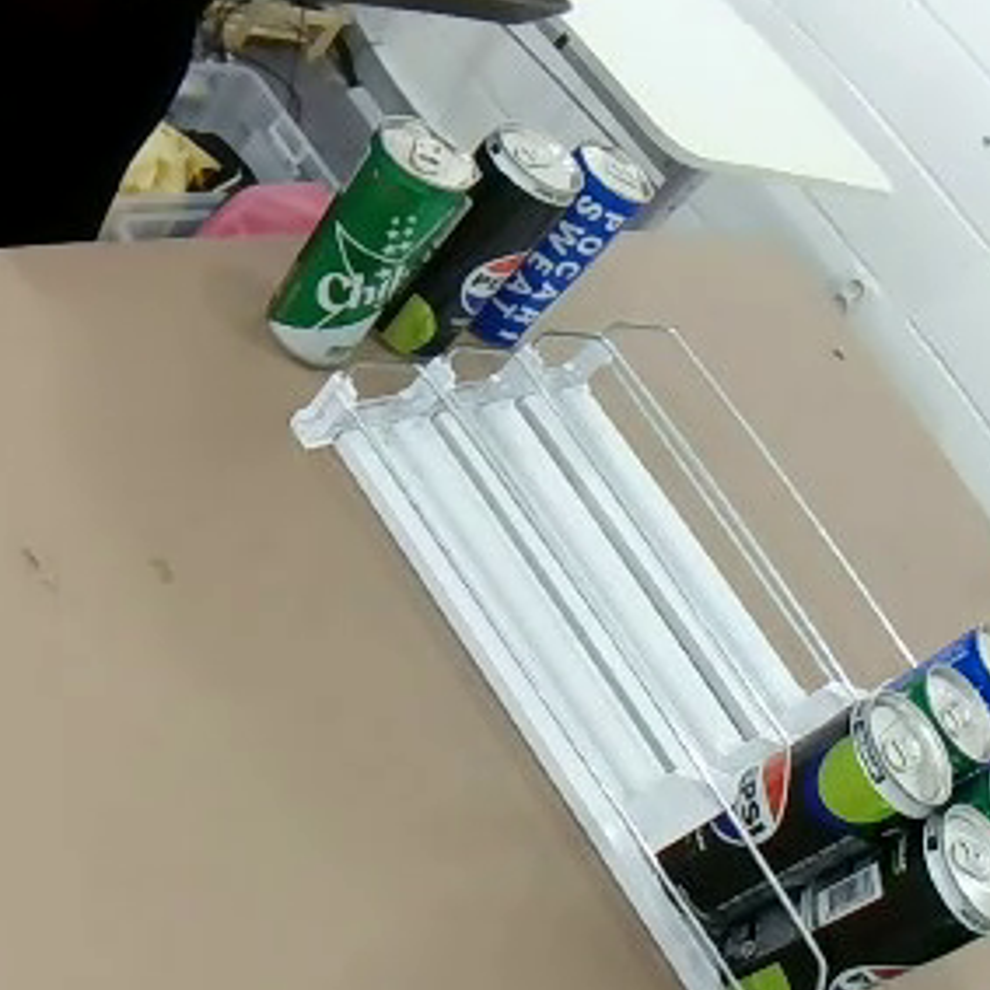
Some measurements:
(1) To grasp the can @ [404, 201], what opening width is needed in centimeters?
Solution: The breadth of the can @ [404, 201] is about 4.9 cm.
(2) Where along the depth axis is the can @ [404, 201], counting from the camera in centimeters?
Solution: The can @ [404, 201] lies at roughly 55.2 cm from the camera.
